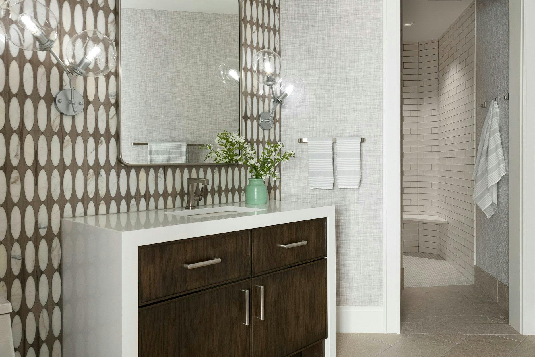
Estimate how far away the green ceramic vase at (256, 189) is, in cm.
243.4
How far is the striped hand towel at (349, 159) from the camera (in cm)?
279.5
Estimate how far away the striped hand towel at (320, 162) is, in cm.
281.8
